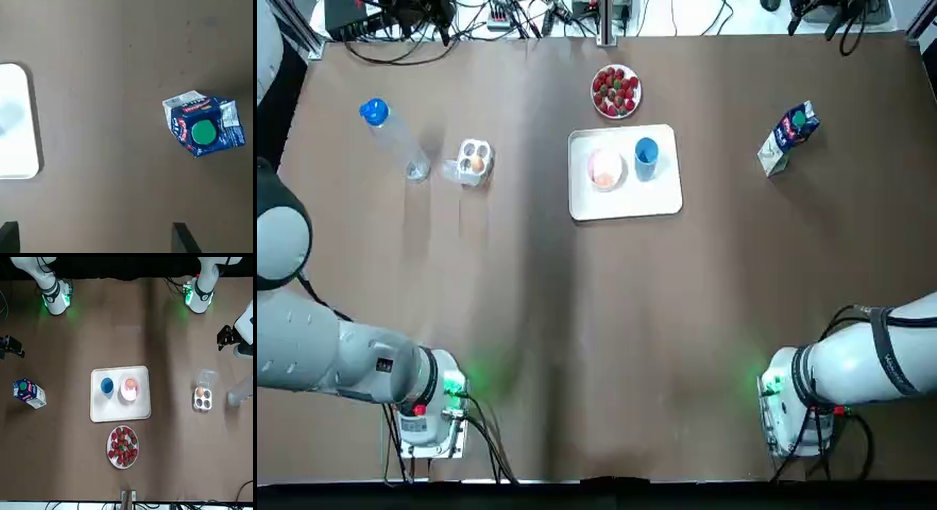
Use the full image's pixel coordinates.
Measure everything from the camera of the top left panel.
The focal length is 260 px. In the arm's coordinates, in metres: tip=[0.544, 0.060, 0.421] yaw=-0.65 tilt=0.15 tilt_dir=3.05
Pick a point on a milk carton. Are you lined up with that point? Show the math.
Milk carton: pixel (205, 131)
Where the gripper would land: (131, 123)
Error right in the picture ≈ 0.113 m
Error up in the picture ≈ 0.016 m, ignoring height (the point only appears below the landing spot because of the viewpoint)
Picture right, in the arm's axes = (cos(yaw), sin(yaw)) = (cos(-0.65), sin(-0.65)) = (0.796, -0.605)
Picture up, in the arm's axes = (-sin(yaw), cos(yaw)) = (0.605, 0.796)
Move = error right × picture right + error up × picture up = 0.113 × (0.796, -0.605) + 0.016 × (0.605, 0.796) = (0.100, -0.056) m
Goal = tip + move = (0.544, 0.060) + (0.100, -0.056) = (0.644, 0.004) m
Distance to move = √(0.100² + (-0.056)²) = 0.115 m
Lined up (within 0.02 m)? 0.115 ≥ 0.02, so no
